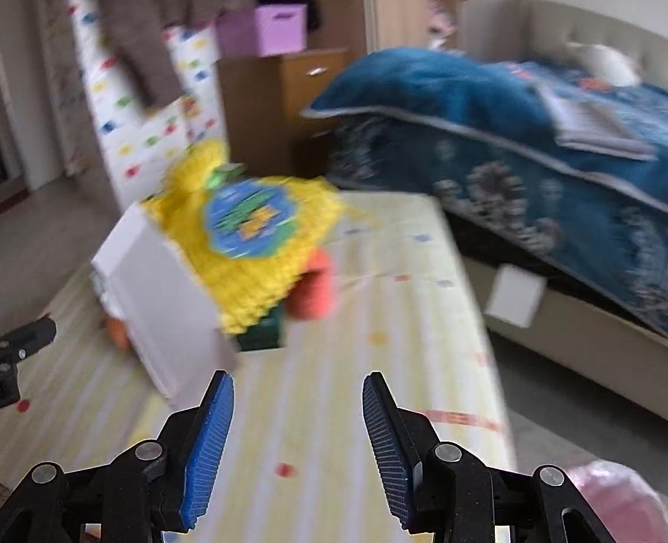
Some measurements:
**Question:** Which is nearer in depth, point [175, 418] or the box @ [162, 305]? Tell me briefly.
**Answer:** Going with point [175, 418].

**Question:** Which is nearer in depth, point [507, 43] or the yellow bag @ [257, 240]? Tell me briefly.
**Answer:** Going with the yellow bag @ [257, 240].

**Question:** Which is nearer in depth, point [46, 113] or point [426, 199]? Tell me briefly.
**Answer:** Going with point [426, 199].

**Question:** Which is nearer in depth, point [203, 28] or point [18, 288]? Tell me briefly.
**Answer:** Going with point [18, 288].

**Question:** distance camera point [306, 194]
Use cm. Tell me briefly.
**Answer:** Somewhere near 25.0 centimetres.

**Question:** How far from the box @ [162, 305] is the yellow bag @ [257, 240] in cm? Tell me briefly.
**Answer:** Looks like 8.5 centimetres.

